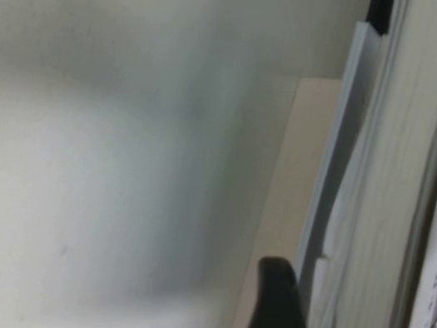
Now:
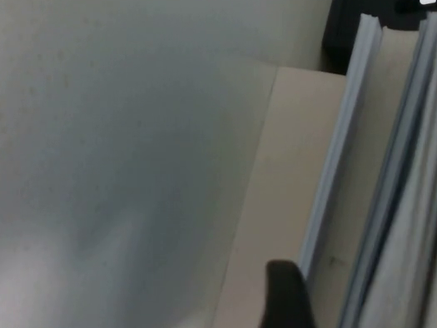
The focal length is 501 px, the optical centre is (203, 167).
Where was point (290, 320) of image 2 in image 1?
on the gripper
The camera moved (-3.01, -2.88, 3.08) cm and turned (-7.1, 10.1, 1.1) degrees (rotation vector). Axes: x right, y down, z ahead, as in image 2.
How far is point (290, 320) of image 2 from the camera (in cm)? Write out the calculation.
Same point in image 1: it moves with the camera, so can't triangulate
Depth ~ 8.4 cm
